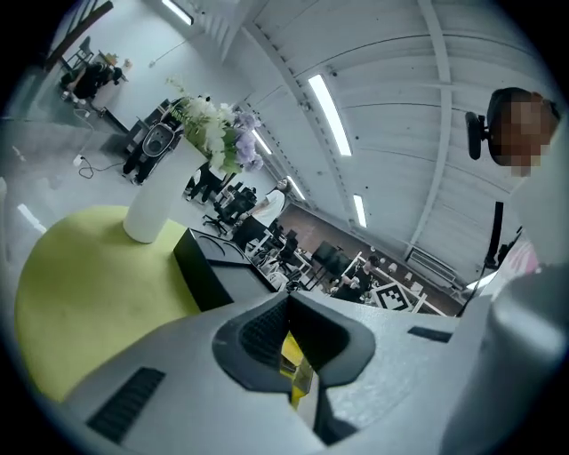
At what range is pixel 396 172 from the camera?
190.6 cm

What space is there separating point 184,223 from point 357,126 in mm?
3335

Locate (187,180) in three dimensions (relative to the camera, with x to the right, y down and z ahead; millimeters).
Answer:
(-220, -104, 248)

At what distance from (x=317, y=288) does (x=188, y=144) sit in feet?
15.852

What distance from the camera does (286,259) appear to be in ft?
15.052

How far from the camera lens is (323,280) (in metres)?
4.378

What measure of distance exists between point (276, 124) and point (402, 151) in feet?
10.467

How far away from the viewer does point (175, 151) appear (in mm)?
197

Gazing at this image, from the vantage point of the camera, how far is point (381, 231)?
12.100 feet

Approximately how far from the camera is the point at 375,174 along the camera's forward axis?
7.677ft

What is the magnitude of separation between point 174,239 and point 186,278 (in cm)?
14.8

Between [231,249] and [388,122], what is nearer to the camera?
[231,249]

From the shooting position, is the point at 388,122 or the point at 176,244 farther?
the point at 388,122

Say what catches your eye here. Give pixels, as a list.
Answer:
- container (212, 267)

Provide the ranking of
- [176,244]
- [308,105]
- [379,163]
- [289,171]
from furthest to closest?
[289,171]
[379,163]
[308,105]
[176,244]

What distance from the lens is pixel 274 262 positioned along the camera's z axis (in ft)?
10.116

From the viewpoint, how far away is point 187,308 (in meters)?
0.188

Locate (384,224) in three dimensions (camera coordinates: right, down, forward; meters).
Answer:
(2.745, -0.106, 3.335)
